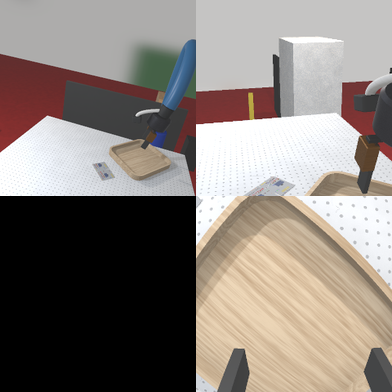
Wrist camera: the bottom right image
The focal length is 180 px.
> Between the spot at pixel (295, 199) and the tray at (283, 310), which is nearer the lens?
The spot at pixel (295, 199)
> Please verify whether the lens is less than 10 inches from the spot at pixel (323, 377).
Yes
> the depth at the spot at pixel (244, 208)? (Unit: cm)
14.7 centimetres
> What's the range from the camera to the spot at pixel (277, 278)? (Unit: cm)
15.8 centimetres
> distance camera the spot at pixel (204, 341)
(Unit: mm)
164 millimetres
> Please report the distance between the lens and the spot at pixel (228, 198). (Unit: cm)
15.2 centimetres
